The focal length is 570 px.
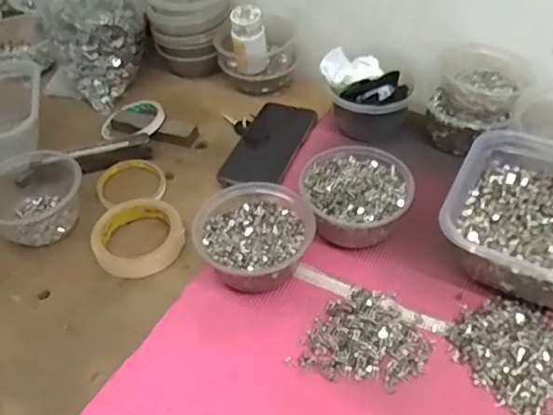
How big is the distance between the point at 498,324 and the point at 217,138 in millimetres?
413

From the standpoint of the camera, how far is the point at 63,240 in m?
0.637

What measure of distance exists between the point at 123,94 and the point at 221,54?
0.156 metres

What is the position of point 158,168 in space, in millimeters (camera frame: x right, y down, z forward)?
(-147, -49, 701)

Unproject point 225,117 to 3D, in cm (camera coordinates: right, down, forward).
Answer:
(-6.8, -12.2, 76.4)

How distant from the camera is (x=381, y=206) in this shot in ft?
1.825

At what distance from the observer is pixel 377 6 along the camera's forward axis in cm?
72.3

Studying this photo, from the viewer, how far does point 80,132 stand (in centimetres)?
86.0

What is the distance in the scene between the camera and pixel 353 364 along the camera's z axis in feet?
1.641

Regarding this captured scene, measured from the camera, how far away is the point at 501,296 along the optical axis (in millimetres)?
541

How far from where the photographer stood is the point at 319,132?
0.728 metres

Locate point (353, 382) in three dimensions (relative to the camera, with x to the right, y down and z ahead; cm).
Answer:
(6.7, 15.2, 49.1)

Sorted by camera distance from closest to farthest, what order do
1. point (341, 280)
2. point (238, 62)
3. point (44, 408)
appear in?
point (44, 408), point (341, 280), point (238, 62)

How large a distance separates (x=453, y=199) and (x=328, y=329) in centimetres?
16.8

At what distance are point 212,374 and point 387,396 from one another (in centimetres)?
15.2

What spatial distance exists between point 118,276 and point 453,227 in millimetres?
339

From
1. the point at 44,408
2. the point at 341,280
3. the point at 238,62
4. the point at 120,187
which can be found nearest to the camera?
the point at 44,408

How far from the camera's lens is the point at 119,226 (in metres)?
0.642

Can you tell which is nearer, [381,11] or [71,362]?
[71,362]

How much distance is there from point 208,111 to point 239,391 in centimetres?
40.6

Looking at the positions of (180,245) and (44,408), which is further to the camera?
(180,245)

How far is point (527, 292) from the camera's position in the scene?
0.514 meters

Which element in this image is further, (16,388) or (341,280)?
(341,280)
